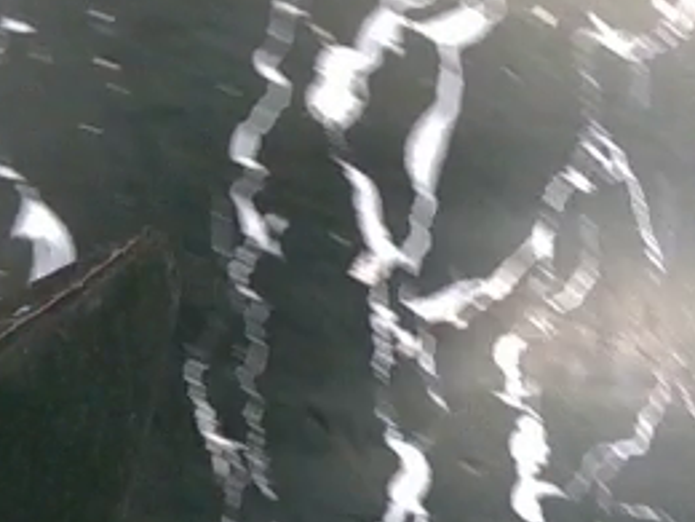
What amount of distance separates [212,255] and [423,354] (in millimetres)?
62

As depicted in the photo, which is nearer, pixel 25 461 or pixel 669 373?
pixel 25 461

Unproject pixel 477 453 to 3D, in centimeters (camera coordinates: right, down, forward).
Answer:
(3.6, 5.2, 29.3)

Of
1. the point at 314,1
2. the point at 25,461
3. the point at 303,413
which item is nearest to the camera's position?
the point at 25,461

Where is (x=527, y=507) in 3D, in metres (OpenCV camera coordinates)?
(0.050, 0.068, 0.295)

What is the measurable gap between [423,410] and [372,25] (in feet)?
0.344

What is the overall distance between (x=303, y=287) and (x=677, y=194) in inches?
4.09

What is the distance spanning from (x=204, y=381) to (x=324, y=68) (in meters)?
0.090

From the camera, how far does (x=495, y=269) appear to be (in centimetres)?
28.3

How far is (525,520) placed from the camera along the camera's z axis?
29.6 centimetres

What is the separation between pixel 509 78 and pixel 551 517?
12.2 centimetres

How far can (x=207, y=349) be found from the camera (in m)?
0.293

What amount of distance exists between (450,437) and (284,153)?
0.293 feet

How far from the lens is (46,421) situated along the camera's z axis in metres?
0.116

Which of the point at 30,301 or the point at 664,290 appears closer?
the point at 30,301

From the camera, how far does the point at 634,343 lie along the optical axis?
28.4 cm

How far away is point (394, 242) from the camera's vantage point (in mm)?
284

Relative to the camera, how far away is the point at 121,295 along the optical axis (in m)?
0.135

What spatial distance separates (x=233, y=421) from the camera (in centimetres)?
29.7

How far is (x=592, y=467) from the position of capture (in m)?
0.292

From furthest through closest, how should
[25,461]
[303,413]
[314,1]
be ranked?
[303,413]
[314,1]
[25,461]

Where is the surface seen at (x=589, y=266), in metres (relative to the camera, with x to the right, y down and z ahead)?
(0.066, 0.002, 0.281)
